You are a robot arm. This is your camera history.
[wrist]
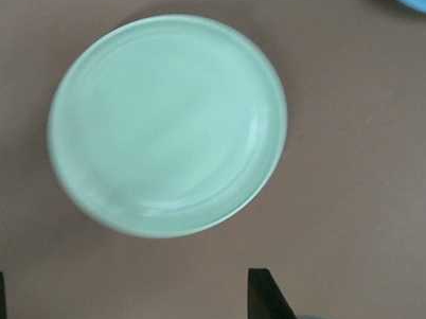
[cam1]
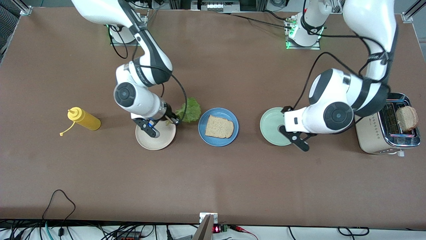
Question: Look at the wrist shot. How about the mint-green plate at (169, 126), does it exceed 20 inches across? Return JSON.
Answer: {"result": false}

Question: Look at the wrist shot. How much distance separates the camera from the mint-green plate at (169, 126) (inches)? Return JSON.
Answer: {"result_in": 14.4}

